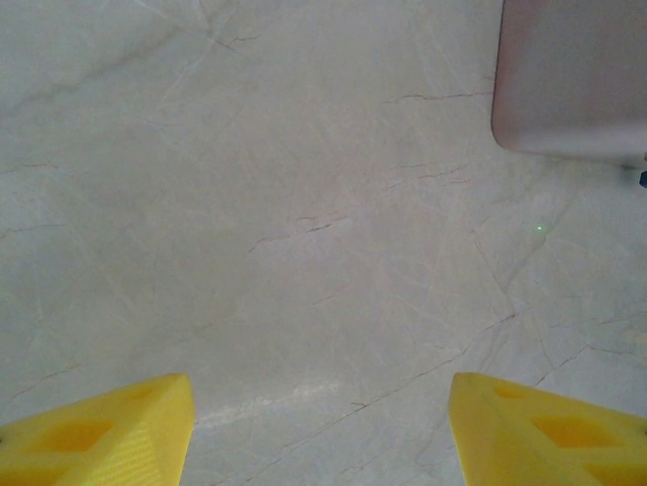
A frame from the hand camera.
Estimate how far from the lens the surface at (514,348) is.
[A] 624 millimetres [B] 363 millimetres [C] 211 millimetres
[C] 211 millimetres
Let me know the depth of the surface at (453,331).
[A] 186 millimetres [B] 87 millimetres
[A] 186 millimetres
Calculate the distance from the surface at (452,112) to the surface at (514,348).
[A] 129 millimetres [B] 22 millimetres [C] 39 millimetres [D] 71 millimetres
[A] 129 millimetres
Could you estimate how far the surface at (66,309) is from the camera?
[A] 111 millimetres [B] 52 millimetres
[A] 111 millimetres
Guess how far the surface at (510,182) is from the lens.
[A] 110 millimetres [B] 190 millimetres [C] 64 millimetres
[B] 190 millimetres
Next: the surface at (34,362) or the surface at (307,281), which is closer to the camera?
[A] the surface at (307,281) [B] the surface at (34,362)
[B] the surface at (34,362)
